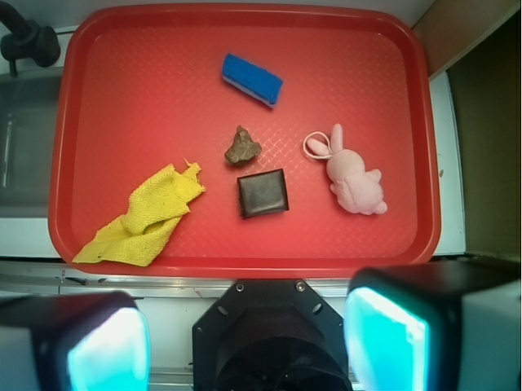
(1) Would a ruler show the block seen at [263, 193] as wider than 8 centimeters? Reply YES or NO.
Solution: NO
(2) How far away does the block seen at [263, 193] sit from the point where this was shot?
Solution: 26.9 centimeters
